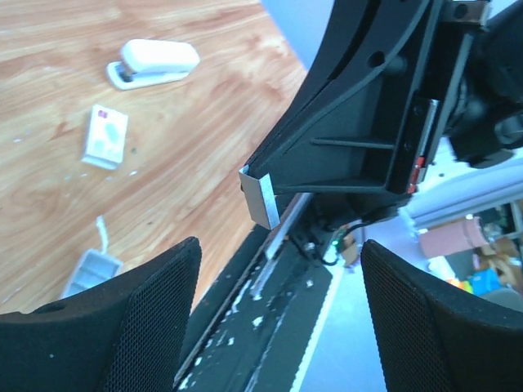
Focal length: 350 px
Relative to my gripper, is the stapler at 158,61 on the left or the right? left
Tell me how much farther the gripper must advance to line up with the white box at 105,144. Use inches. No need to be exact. 6
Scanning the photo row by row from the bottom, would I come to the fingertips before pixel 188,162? yes
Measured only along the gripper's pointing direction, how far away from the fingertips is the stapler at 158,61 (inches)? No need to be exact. 10
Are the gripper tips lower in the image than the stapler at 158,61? yes
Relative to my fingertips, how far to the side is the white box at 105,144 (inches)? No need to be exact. left by 6
